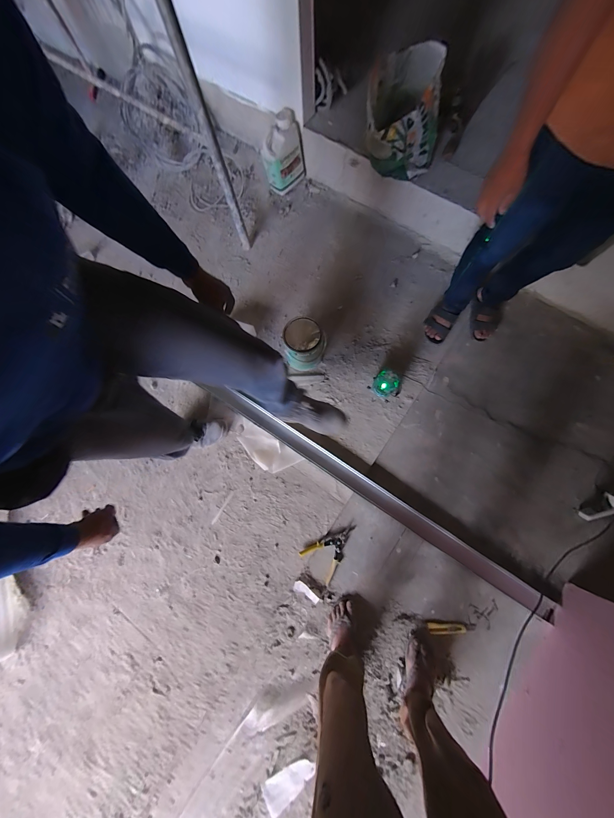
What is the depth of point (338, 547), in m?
1.08
